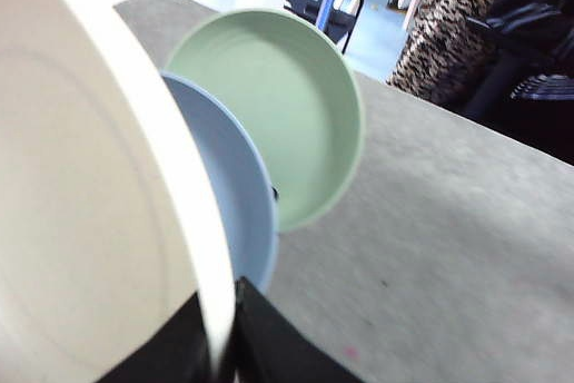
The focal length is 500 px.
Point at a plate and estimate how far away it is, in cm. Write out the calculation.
Pixel: (278, 74)
Opposite edges: (220, 14), (344, 189)
Apparent size = √((344 - 220)² + (189 - 14)²) = 214 px
Physical size ≈ 18.9 cm
Depth = focal length · physical size / apparent size = 500 · 18.9 / 214 = 44.2 cm
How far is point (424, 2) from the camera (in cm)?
153.4
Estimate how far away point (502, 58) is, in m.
1.252
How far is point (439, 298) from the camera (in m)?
0.481
